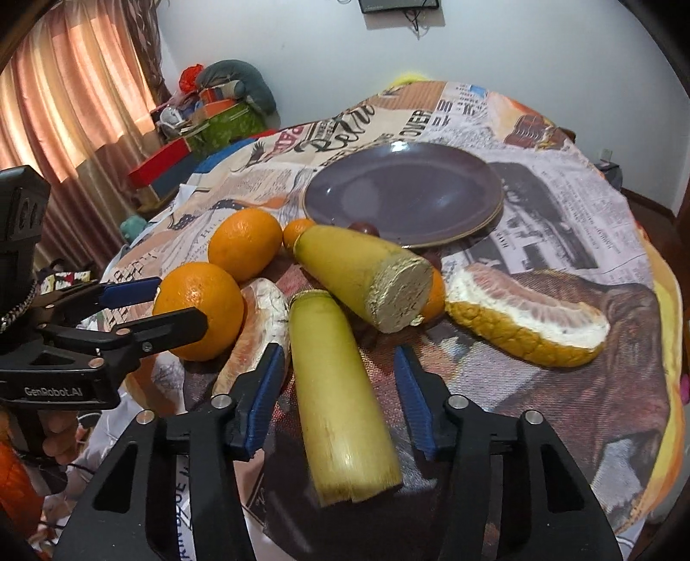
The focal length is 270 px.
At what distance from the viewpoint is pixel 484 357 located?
0.410 ft

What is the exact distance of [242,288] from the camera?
19.2 centimetres

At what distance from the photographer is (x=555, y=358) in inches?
4.05

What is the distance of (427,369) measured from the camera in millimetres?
128

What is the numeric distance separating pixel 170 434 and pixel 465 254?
0.198m

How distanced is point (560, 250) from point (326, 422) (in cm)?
21.3

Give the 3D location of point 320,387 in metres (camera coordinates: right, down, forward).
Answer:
(-0.007, 0.042, 0.106)

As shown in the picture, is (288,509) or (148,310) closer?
(288,509)

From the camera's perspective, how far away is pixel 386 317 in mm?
108

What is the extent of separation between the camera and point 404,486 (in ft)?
0.301

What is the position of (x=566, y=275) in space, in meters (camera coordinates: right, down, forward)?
(0.170, -0.009, 0.144)

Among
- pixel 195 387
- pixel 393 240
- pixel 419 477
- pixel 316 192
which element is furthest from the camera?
pixel 316 192

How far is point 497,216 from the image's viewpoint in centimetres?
19.4

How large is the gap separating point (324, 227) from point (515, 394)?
150 millimetres

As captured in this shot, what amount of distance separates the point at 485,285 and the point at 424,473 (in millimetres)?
107

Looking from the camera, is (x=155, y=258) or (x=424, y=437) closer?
(x=424, y=437)

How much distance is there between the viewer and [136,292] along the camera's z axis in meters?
0.163

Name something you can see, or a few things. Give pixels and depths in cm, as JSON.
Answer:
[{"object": "pomelo wedge", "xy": [530, 314], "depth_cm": 11.4}, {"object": "purple plate", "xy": [403, 194], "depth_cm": 24.1}]
